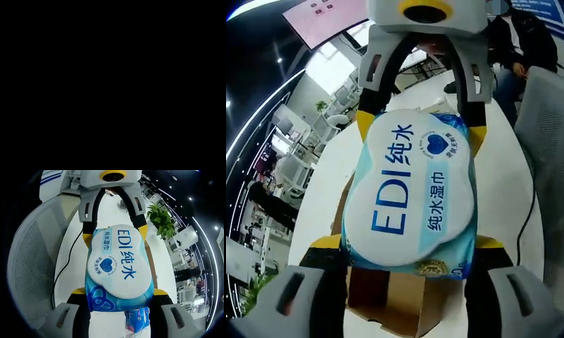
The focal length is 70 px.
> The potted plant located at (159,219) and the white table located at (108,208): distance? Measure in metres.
Roughly 0.425 m
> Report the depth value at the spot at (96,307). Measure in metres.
Roughly 0.067 m
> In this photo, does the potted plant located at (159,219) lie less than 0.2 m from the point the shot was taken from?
No
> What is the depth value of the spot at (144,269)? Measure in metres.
Roughly 0.076 m
